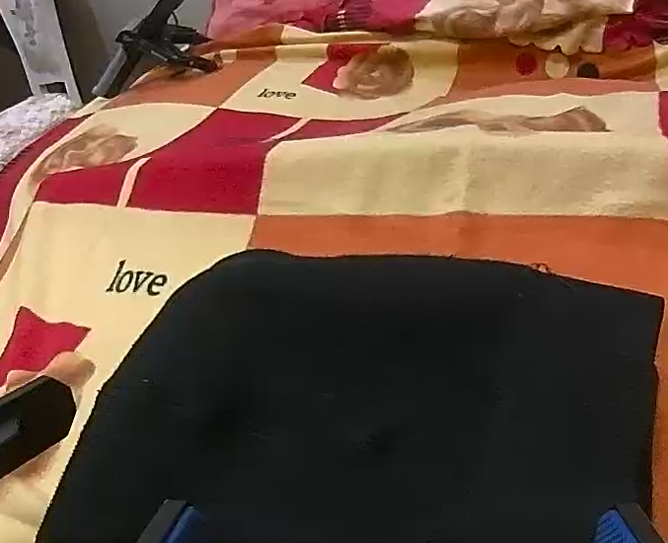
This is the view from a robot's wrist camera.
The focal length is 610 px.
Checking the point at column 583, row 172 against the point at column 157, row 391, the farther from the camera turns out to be the point at column 583, row 172.
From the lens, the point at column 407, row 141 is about 0.36 m away.
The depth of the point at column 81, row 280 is 0.41 m.
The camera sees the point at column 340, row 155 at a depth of 0.37 m.
